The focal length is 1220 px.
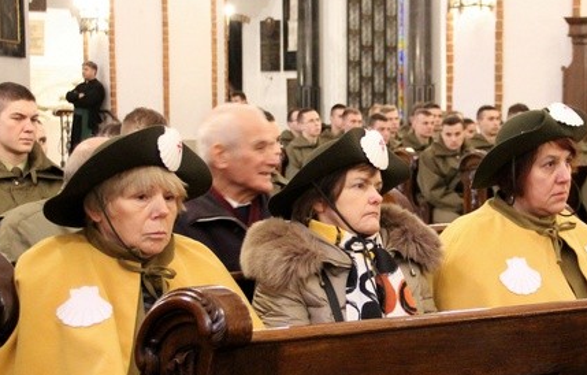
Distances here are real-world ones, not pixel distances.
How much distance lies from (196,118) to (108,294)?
46.6ft

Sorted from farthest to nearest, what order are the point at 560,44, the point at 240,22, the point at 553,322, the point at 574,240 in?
the point at 240,22 > the point at 560,44 > the point at 574,240 > the point at 553,322

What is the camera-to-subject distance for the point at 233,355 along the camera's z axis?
2265 millimetres

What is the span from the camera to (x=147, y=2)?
16702 mm

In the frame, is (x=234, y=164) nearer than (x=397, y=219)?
No

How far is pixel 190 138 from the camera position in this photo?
56.5 feet

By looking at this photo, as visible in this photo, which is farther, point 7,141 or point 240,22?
point 240,22

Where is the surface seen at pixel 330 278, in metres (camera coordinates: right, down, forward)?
(0.10, 0.26, 3.46)

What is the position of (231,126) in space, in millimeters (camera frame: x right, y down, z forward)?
(-238, -235, 4731)

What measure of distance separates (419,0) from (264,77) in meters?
6.13

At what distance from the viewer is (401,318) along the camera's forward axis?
2506mm

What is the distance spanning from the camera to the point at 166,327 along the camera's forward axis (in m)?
2.35

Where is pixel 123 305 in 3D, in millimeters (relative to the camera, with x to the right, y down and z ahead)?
(-425, 297, 3059)

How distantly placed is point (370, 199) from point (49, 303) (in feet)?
3.53

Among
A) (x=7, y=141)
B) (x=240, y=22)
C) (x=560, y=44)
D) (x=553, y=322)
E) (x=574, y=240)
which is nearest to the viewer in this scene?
(x=553, y=322)

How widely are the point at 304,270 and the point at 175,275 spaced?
361mm

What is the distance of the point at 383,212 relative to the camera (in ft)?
12.5

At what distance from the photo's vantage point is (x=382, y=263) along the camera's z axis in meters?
3.58

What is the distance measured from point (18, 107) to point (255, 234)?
285 centimetres

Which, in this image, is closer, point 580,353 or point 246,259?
point 580,353

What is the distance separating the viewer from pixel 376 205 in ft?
11.9

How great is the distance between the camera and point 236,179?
15.4 ft

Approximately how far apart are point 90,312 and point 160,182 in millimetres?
393
